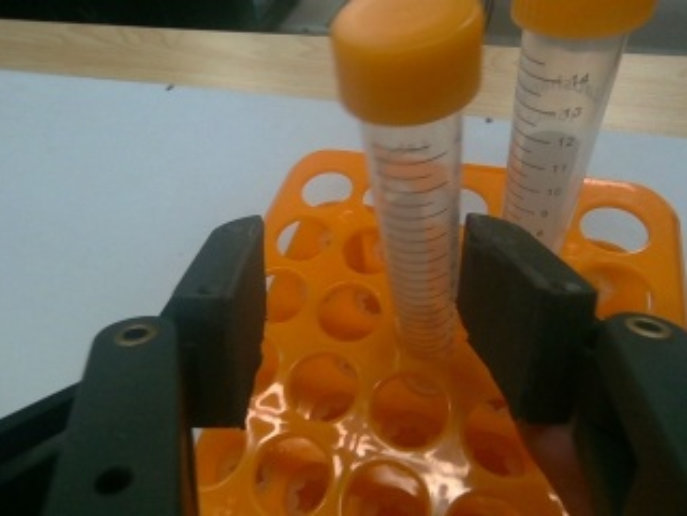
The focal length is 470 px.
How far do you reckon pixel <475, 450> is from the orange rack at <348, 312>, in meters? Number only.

0.048

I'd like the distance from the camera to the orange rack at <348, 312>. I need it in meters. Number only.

0.133

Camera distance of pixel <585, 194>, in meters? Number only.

0.147

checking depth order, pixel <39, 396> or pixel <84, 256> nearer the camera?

pixel <39, 396>

